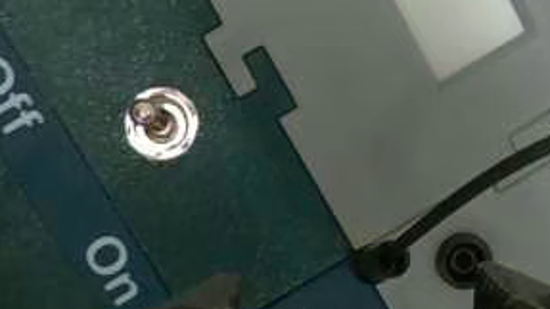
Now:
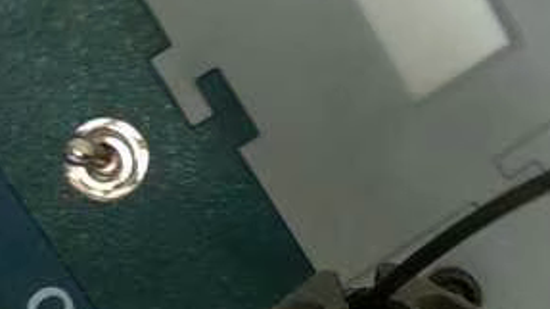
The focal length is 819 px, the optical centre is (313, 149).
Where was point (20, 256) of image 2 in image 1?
[81, 207]
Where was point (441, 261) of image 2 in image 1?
[452, 221]
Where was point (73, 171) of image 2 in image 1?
[132, 133]
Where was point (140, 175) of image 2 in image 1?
[191, 139]
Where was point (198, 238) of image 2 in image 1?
[240, 198]
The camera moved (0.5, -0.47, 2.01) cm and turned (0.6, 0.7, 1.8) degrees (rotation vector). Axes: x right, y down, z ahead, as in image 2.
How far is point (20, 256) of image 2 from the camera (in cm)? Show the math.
Match in image 1: (81, 207)
Lens distortion: small
Corrected for the turn = (81, 207) rotated by (-0.6, -0.7, -1.8) degrees = (72, 223)
Parallax in x = 72 - 20 = 52 px
Pixels from centre = 72 - 313 = -241 px
Depth = (focal length * move right - pixels from centre * move ahead) / parallax = (819 * 0.5 - (-241) * 2.01) / 52 = (409.5 - (-484.41)) / 52 = 893.91 / 52 = 17.2 cm
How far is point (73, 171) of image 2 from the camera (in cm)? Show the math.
Match in image 1: (132, 133)
Lens distortion: small
Corrected for the turn = (132, 133) rotated by (-0.6, -0.7, -1.8) degrees = (121, 147)
Parallax in x = 121 - 73 = 48 px
Pixels from centre = 121 - 313 = -192 px
Depth = (focal length * move right - pixels from centre * move ahead) / parallax = (819 * 0.5 - (-192) * 2.01) / 48 = (409.5 - (-385.92)) / 48 = 795.42 / 48 = 16.6 cm
